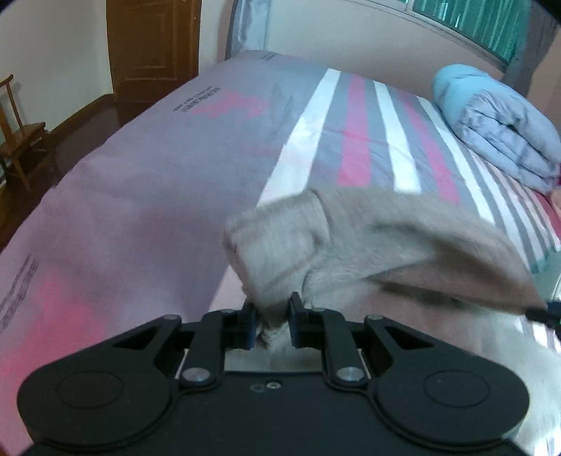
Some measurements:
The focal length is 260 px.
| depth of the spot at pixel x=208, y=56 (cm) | 132.3 |
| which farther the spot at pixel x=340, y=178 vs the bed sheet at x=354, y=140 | bed sheet at x=354, y=140 |
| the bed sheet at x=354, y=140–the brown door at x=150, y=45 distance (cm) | 170.3 |
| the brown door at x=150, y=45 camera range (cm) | 124.9 |
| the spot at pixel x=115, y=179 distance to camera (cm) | 32.6 |
